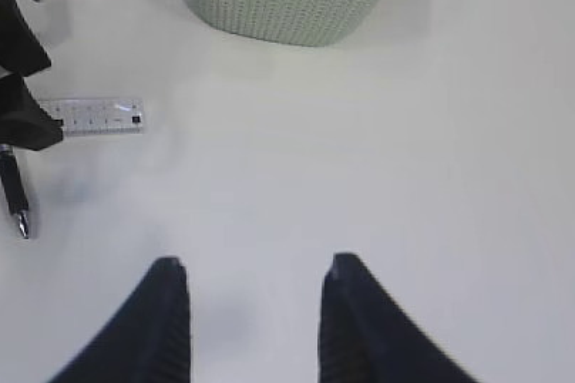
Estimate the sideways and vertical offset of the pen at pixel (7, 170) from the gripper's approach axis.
Move the gripper 5.6 in left and 4.9 in down.

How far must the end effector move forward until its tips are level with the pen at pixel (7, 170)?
11.1 in or so.

